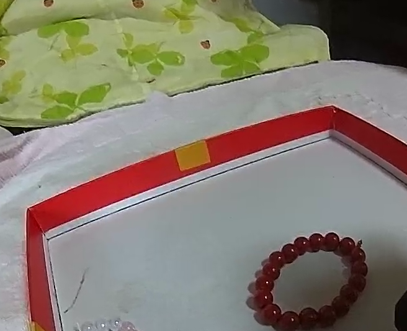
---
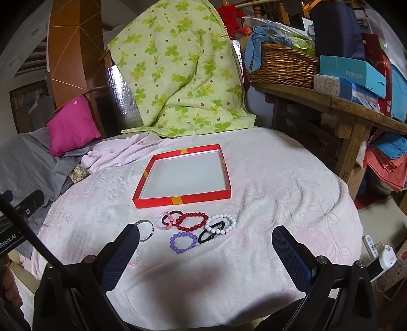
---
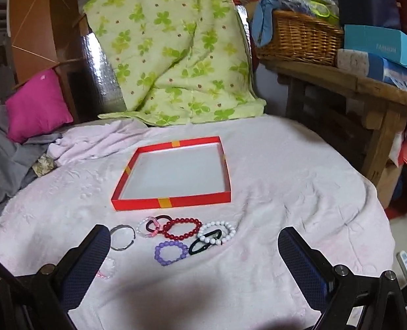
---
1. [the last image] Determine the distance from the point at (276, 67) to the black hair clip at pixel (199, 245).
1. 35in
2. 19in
1. 35in
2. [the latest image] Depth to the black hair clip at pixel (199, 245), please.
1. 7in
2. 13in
2. 13in
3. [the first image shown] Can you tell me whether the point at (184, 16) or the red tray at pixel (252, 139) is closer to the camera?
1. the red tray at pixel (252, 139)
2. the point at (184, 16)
1. the red tray at pixel (252, 139)
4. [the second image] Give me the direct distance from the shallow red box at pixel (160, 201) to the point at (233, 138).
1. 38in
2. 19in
2. 19in
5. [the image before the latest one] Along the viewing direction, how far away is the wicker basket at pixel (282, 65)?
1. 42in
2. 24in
2. 24in
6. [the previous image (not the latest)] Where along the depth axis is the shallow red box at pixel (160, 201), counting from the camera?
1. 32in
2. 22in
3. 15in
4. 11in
3. 15in
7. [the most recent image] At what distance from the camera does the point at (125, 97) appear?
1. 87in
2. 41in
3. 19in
2. 41in
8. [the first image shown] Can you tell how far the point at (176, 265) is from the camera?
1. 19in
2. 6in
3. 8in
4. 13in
3. 8in
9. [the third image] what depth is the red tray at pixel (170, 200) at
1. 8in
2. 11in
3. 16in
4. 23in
3. 16in
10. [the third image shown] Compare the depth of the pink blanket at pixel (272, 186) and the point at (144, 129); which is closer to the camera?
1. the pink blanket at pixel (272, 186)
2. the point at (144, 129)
1. the pink blanket at pixel (272, 186)
